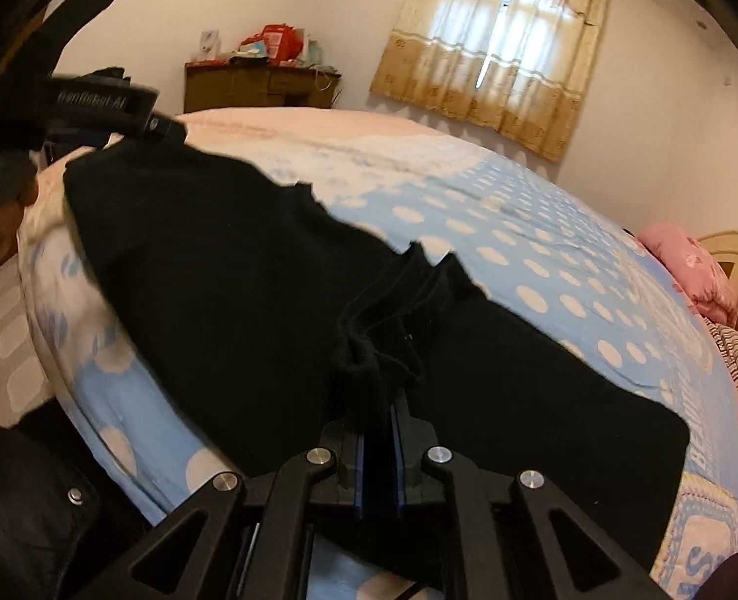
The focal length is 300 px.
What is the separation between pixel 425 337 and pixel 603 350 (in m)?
0.176

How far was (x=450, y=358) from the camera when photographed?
0.430ft

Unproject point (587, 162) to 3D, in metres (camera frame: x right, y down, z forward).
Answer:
(1.535, -1.006, 1.573)

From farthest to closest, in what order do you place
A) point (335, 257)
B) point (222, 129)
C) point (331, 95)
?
point (331, 95) → point (222, 129) → point (335, 257)

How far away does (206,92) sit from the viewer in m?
1.412

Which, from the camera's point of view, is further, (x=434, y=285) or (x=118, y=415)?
(x=434, y=285)

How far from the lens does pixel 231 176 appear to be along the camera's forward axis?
0.209m

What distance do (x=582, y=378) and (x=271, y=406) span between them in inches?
6.47

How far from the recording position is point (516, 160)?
1.855 metres

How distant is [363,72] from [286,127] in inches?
85.89

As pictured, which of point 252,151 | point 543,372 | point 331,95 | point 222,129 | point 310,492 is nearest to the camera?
point 310,492

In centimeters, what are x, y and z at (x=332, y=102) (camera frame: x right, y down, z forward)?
(-31.0, -169.0, 217.4)

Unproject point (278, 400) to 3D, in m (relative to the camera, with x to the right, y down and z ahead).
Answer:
(-0.034, 0.037, 0.105)

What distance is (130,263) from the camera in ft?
0.432

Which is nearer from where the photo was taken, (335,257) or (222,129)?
(335,257)

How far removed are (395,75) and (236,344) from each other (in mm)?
2484

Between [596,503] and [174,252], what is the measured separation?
256mm

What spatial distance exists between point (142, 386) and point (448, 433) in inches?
5.35

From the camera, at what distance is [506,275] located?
9.16 inches

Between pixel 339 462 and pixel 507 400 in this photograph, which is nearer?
pixel 339 462

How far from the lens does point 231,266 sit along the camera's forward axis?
0.485 feet

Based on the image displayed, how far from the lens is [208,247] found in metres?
0.155

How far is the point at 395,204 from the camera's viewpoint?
0.288 meters
